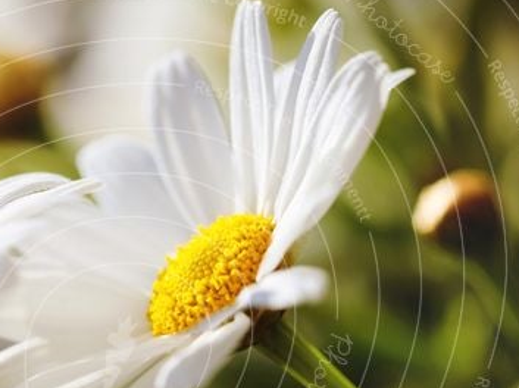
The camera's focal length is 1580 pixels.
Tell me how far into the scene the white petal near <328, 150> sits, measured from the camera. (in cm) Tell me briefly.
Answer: 12.7 cm or so.
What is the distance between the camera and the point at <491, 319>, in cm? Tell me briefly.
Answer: 13.8 cm, roughly.
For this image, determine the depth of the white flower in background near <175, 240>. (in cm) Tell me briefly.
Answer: Somewhere near 13.4 cm.
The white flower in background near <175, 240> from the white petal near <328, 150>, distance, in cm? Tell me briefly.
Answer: approx 1.5 cm
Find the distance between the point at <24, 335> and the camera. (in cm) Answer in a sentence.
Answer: I'd say 13.6 cm.
